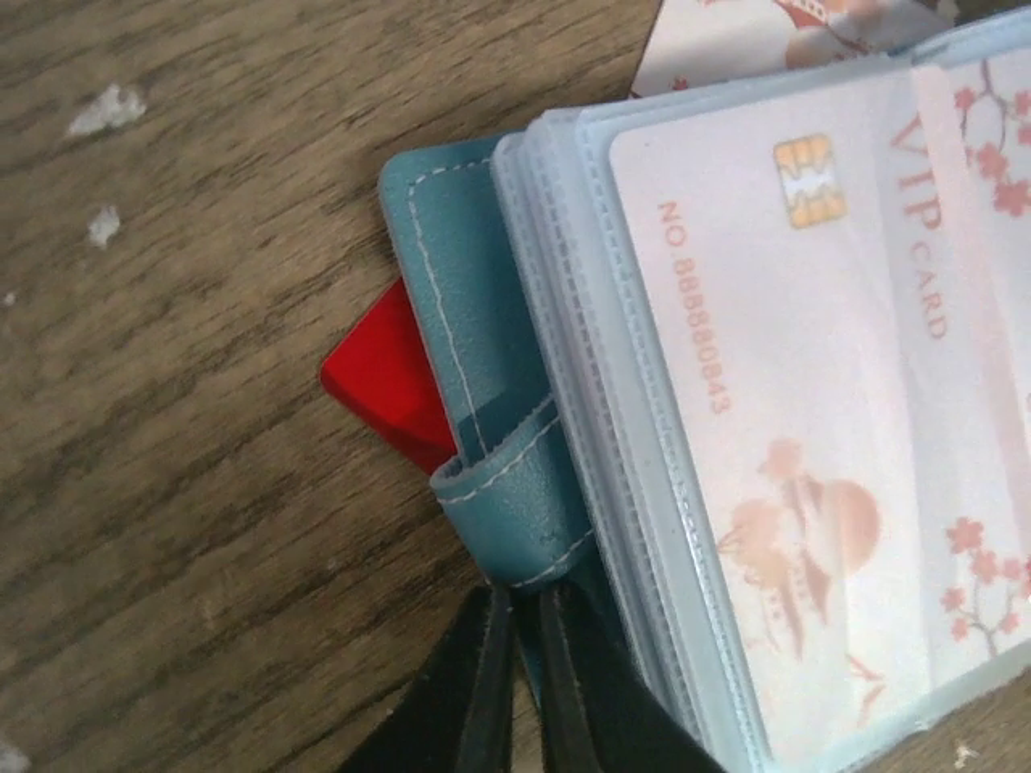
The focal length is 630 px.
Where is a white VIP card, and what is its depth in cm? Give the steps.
Location: (753, 205)
Opposite edges: (758, 106), (892, 713)
Span in pixels = sqrt((892 - 758)^2 + (713 - 106)^2) = 622 px
True span ≈ 8.5 cm
Depth = focal length * true span / span in pixels = 630 * 8.5 / 622 = 8.6 cm
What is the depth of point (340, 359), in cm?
9.3
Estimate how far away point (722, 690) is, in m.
0.082
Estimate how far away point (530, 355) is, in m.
0.092
